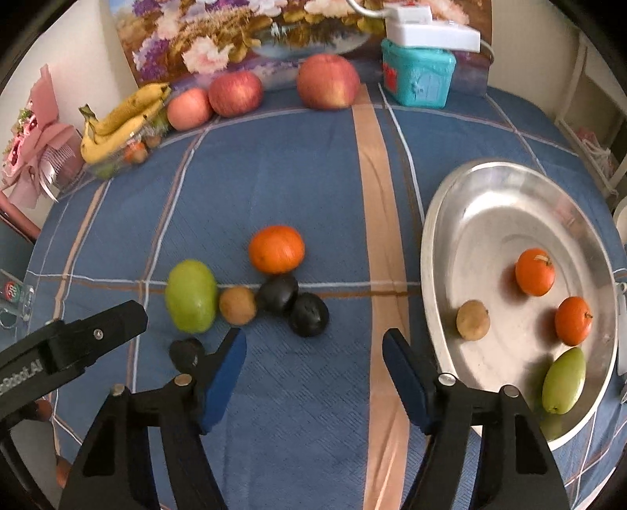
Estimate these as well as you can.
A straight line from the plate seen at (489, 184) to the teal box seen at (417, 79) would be 6 inches long.
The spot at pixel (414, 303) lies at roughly 6 inches from the camera.
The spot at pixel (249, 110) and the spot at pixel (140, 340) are 12 inches apart.
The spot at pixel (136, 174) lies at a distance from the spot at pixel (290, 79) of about 11 inches.
